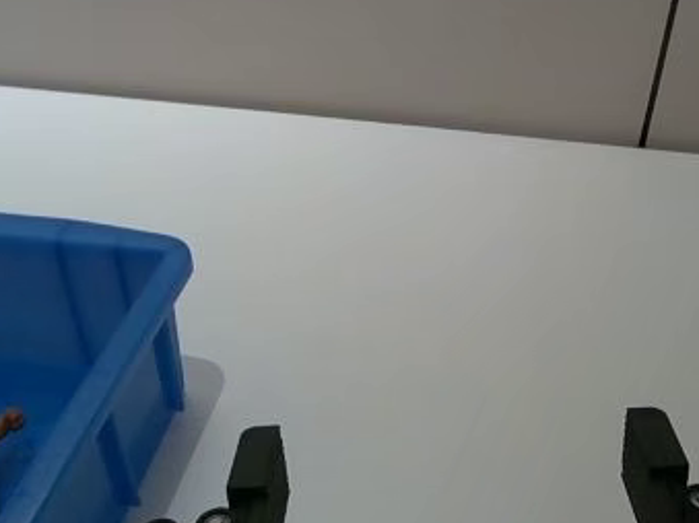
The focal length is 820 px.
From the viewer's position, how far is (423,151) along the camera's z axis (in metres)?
0.510

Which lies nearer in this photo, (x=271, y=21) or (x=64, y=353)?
(x=64, y=353)

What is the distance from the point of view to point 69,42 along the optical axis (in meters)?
0.560

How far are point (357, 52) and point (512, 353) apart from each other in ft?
0.811

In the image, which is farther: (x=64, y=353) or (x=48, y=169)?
(x=48, y=169)

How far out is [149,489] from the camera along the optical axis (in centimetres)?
31.5

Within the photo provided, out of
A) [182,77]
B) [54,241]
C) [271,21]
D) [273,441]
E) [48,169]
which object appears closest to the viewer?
[273,441]

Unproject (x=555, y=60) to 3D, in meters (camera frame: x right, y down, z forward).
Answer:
(0.132, -0.128, 0.504)

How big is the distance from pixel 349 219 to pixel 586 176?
153 millimetres

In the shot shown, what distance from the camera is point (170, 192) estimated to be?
1.554 feet

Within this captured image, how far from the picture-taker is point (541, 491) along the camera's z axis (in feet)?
1.027

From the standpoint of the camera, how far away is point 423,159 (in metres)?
0.501

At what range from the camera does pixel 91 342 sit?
0.348 meters

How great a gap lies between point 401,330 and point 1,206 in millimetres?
236

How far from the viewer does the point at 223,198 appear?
46.8cm

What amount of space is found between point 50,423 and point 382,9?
1.024ft

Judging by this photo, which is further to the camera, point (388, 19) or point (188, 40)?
point (188, 40)

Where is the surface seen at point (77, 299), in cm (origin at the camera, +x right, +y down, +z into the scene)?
(-10.7, 1.5, 33.4)

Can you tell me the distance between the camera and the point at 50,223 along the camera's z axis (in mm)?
324

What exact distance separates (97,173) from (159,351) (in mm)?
209

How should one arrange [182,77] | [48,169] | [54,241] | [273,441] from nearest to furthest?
[273,441] < [54,241] < [48,169] < [182,77]

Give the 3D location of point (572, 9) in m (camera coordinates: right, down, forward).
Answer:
(0.137, -0.155, 0.482)

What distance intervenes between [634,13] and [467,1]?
0.103 meters
